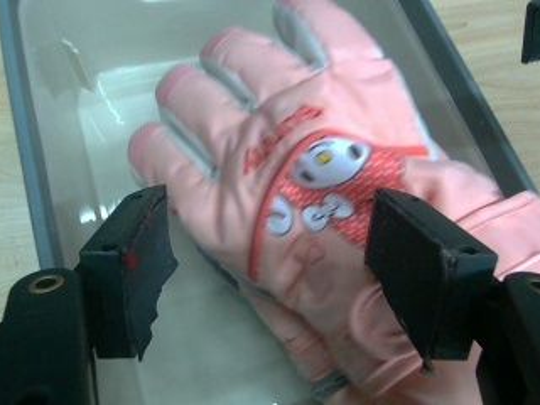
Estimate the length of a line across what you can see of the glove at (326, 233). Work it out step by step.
Physical size ≈ 8.4 cm
Opposite edges: (256, 309), (424, 129)
Apparent size = √((424 - 256)² + (309 - 129)²) = 246 px
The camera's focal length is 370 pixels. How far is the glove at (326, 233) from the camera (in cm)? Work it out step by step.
Depth = focal length · physical size / apparent size = 370 · 8.4 / 246 = 12.6 cm
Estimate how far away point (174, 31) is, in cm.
22.5
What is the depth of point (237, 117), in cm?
13.2
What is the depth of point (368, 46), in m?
0.130
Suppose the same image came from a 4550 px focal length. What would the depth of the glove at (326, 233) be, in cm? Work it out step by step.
Depth = focal length · physical size / apparent size = 4550 · 8.4 / 246 = 155.4 cm
